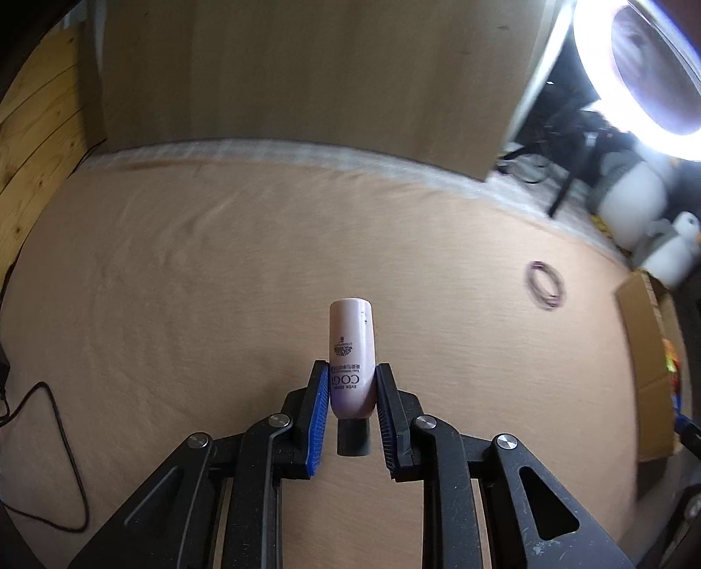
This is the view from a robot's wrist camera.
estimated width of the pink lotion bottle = 0.7 inches.
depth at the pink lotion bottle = 4.5 inches.
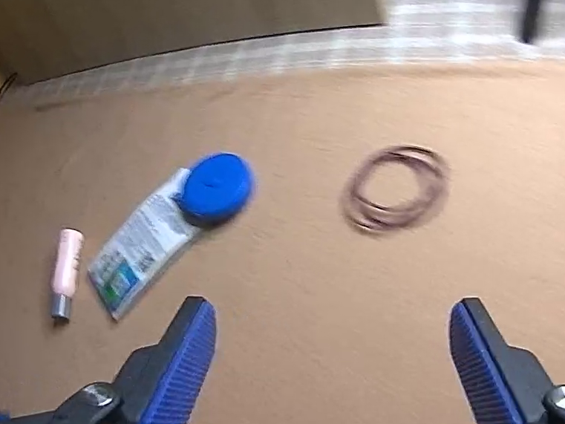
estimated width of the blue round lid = 2.2 inches.
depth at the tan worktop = 8.9 inches.
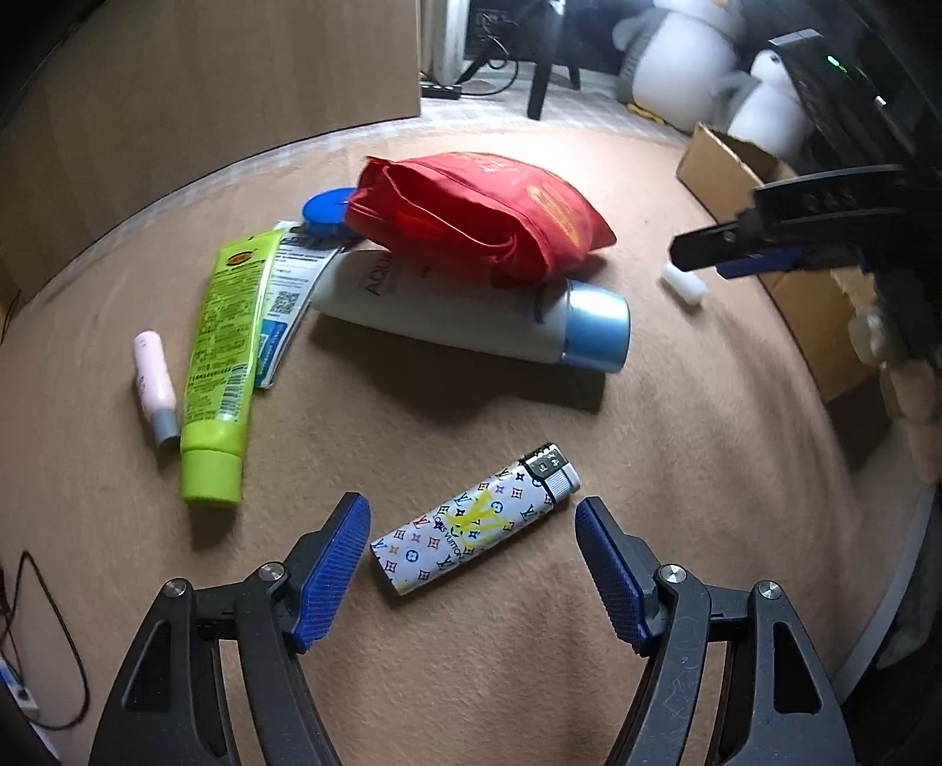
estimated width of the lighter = 0.9 inches.
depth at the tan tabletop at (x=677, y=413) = 6.3 inches.
